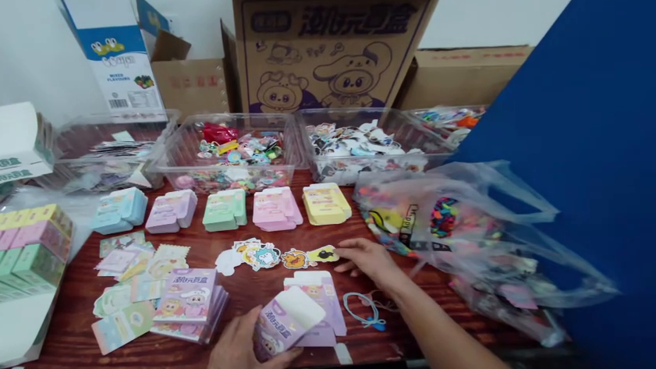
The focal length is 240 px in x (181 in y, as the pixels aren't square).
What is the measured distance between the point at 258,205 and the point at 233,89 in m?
0.84

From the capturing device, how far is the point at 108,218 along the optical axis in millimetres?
402

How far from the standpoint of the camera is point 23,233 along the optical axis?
0.28 meters

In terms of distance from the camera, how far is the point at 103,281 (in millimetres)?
316

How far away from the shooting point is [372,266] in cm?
38.1

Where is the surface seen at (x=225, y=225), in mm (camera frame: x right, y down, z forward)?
(-207, 111, 467)

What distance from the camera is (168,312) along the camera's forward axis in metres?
0.23

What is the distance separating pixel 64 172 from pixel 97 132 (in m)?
0.34

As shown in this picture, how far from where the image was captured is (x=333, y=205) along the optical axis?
55.3 cm

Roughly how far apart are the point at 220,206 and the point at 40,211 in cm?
35.2

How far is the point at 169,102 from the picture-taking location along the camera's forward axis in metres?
0.89

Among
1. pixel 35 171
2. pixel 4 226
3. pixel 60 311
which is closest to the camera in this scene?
pixel 60 311

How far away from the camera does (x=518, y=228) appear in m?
0.51

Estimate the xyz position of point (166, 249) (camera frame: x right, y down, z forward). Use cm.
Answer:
(-31.6, 16.8, 40.6)

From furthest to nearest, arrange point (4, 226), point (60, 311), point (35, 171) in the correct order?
point (35, 171)
point (4, 226)
point (60, 311)

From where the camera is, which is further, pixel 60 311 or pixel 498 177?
pixel 498 177

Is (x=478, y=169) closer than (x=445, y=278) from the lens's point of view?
No

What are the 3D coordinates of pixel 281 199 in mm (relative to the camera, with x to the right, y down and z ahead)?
(-102, 44, 542)

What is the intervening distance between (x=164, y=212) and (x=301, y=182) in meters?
0.38

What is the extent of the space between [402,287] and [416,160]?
19.22 inches

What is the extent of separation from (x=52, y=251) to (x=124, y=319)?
21.3 cm

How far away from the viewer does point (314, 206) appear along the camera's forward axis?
549 millimetres

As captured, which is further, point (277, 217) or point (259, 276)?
point (277, 217)
